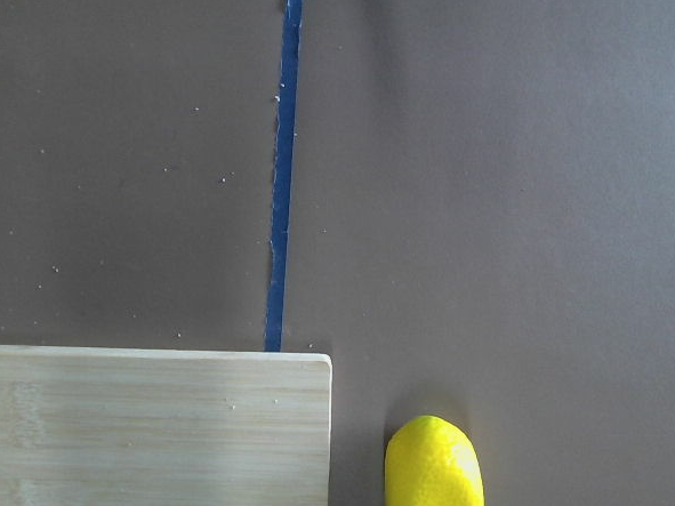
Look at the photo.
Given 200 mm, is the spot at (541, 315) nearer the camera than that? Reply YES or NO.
NO
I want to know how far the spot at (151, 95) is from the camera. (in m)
0.303 m
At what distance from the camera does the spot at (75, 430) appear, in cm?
30.1 cm
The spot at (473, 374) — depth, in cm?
31.9 cm
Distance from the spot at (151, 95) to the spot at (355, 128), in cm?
12.0 cm
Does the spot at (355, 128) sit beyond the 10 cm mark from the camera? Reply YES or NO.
YES
